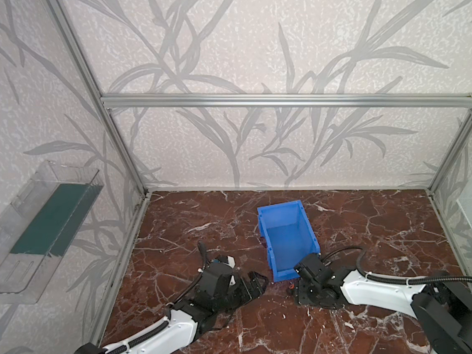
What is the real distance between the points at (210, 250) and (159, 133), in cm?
44.8
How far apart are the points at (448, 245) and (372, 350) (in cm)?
49.4
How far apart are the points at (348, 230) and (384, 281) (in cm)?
54.3
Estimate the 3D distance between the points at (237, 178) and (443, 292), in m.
0.887
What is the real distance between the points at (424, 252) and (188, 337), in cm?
82.4
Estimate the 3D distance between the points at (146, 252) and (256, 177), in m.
0.499
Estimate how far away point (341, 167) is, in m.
1.206
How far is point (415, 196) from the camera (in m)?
1.218
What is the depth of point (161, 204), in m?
1.193
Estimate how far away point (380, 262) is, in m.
1.028
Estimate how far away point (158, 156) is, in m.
1.152
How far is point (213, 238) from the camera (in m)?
1.086
